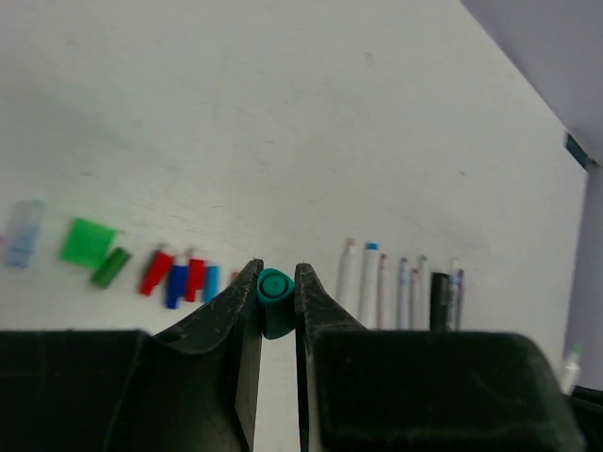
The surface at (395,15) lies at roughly 42 cm from the camera.
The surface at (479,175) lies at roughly 51 cm from the camera.
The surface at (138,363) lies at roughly 4 cm from the camera.
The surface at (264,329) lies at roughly 13 cm from the camera.
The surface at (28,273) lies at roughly 24 cm from the camera.
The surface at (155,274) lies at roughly 27 cm from the camera.
